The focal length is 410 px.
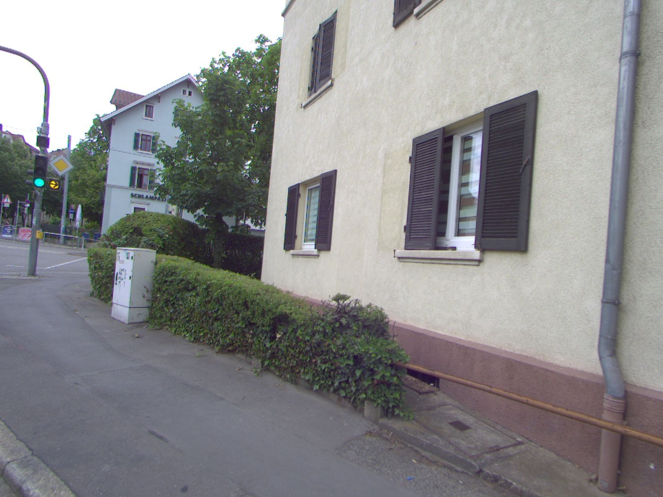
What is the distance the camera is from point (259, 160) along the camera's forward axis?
14.5 m

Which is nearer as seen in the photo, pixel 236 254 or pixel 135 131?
pixel 236 254

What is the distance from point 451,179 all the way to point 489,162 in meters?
1.02

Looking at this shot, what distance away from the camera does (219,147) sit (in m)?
11.1

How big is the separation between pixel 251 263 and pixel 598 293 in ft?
37.0

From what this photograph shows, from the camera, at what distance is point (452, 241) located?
435 cm

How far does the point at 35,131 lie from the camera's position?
36.5 feet

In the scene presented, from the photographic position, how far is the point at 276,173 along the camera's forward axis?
9990 millimetres

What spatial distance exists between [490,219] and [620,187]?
1.17 metres

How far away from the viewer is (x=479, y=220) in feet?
12.5

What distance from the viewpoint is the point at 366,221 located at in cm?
582

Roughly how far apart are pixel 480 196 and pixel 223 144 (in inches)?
340

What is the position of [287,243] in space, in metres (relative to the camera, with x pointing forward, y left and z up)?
(8.83, 0.93, 0.10)

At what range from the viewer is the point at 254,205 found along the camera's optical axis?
1121cm

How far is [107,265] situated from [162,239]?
2270 millimetres

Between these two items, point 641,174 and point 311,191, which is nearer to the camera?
point 641,174

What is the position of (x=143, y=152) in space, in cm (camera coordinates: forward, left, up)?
(3885, 1710, 840)

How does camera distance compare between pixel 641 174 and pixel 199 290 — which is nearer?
pixel 641 174

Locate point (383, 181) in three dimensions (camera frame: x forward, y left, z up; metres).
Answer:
(5.50, -0.70, 0.87)

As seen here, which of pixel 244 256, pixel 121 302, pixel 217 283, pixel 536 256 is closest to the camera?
pixel 536 256

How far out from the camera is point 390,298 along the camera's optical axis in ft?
16.7

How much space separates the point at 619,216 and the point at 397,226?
2.75 meters

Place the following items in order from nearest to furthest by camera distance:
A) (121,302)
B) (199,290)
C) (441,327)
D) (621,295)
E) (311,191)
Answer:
1. (621,295)
2. (441,327)
3. (199,290)
4. (121,302)
5. (311,191)
